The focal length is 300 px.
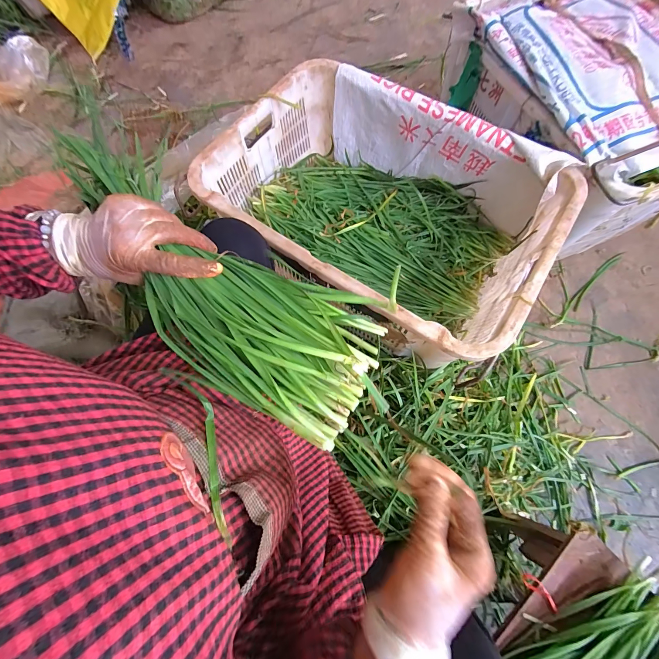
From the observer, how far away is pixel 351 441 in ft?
2.043

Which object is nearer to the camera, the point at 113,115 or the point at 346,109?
the point at 346,109

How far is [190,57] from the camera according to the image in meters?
1.244

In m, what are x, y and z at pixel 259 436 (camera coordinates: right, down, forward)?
(-0.085, 0.131, 0.370)

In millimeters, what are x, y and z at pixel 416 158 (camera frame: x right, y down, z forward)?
(222, -436, 775)

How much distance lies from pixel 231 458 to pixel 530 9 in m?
1.147

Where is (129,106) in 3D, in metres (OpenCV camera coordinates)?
(-0.764, -0.850, 1.156)

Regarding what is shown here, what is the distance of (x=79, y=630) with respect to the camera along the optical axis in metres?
0.132

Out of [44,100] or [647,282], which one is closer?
[647,282]

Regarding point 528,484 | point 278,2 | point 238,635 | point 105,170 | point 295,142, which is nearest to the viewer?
point 238,635

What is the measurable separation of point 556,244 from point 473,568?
0.544m

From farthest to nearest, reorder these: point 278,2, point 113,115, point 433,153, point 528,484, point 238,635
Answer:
point 278,2 > point 113,115 > point 433,153 > point 528,484 > point 238,635

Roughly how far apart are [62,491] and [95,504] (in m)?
0.020

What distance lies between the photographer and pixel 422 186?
2.678 feet

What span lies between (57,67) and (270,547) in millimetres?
1933

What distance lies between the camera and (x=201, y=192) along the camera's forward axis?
58.1 cm

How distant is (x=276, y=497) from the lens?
31.1 centimetres

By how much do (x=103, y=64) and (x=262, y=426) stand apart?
1725 millimetres

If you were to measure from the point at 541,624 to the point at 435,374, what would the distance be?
402mm

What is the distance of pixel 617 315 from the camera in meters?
0.869

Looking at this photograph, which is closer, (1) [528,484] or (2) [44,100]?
(1) [528,484]

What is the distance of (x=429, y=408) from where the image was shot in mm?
645

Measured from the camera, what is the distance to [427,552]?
0.226 metres
